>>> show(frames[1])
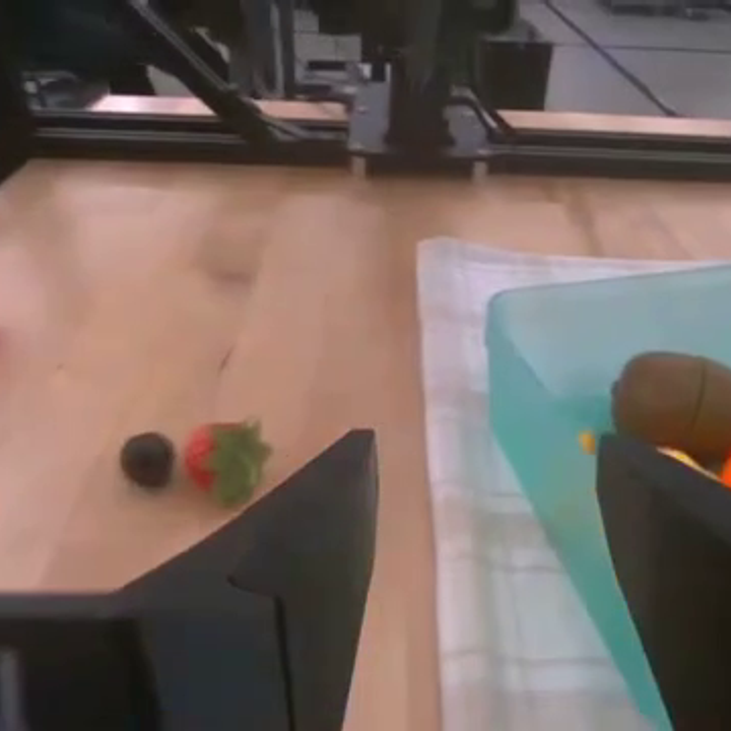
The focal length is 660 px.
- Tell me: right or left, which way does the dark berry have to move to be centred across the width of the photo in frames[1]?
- Right
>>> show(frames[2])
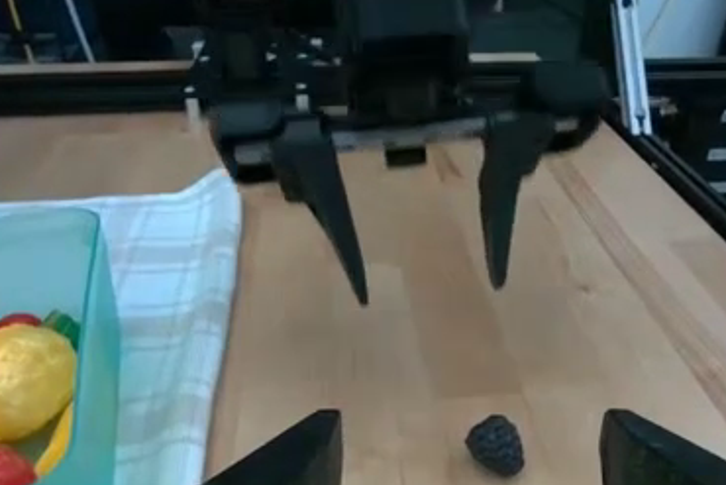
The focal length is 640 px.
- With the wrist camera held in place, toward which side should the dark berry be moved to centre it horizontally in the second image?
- Left
